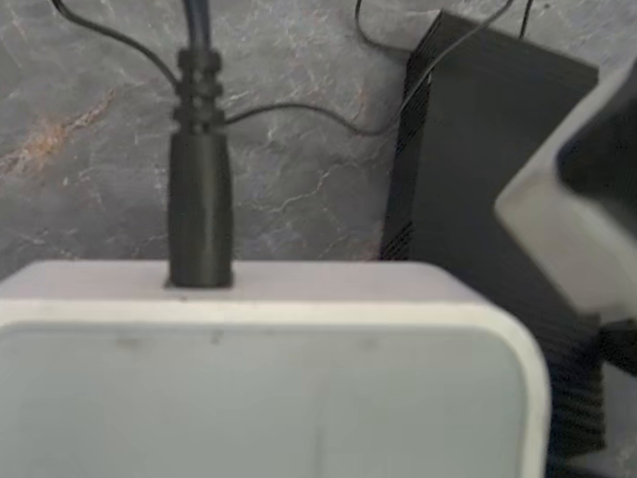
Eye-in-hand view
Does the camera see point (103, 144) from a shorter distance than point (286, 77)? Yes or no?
Yes

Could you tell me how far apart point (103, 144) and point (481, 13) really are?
18.1 cm

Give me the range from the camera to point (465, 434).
7.1 cm

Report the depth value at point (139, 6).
23.2 cm

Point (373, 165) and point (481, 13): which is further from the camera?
Point (481, 13)

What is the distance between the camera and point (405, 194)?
21.1 cm

